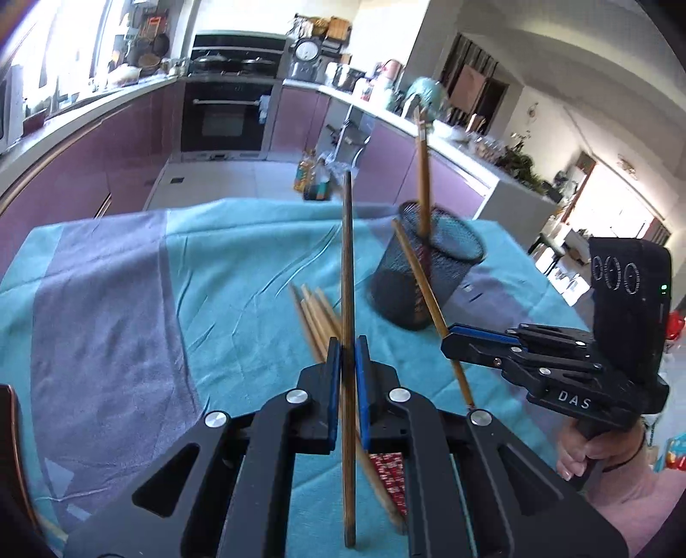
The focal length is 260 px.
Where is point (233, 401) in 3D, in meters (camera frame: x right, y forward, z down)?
(-0.075, 0.154, 0.085)

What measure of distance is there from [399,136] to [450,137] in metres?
0.238

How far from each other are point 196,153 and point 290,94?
98.0cm

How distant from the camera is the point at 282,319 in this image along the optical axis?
0.215 m

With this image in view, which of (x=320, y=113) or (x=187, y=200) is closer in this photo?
(x=187, y=200)

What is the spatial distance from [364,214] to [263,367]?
0.265m

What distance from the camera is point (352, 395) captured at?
4.19 inches

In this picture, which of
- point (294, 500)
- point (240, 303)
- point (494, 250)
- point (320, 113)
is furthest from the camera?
point (320, 113)

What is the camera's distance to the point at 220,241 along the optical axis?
25.3cm

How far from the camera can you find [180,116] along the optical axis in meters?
1.579

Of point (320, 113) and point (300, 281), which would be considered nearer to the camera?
point (300, 281)

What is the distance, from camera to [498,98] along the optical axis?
3.059 metres

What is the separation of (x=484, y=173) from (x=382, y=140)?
2.240 ft

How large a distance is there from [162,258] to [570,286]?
4.819 meters

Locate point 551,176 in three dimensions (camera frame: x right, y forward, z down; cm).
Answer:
(441.8, 403.9, -212.4)

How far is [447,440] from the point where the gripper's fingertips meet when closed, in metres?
0.075

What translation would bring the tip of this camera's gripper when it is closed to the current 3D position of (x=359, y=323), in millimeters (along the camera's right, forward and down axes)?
(14, 107, 8)

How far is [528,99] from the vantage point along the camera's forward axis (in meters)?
2.954

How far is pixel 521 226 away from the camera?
90.8cm

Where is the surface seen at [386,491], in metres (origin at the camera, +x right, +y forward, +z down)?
(0.029, 0.131, 0.144)

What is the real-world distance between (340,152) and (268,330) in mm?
1757

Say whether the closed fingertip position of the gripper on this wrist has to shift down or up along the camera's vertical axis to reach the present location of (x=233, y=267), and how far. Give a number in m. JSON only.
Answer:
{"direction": "up", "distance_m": 0.043}

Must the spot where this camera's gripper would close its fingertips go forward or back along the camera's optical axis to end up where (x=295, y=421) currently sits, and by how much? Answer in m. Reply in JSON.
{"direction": "back", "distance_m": 0.059}

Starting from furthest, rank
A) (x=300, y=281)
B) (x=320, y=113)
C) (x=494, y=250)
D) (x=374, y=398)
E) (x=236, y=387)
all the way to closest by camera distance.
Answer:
(x=320, y=113), (x=494, y=250), (x=300, y=281), (x=236, y=387), (x=374, y=398)

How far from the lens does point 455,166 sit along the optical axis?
2.704ft

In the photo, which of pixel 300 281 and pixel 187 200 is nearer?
pixel 300 281

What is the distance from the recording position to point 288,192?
1.903m
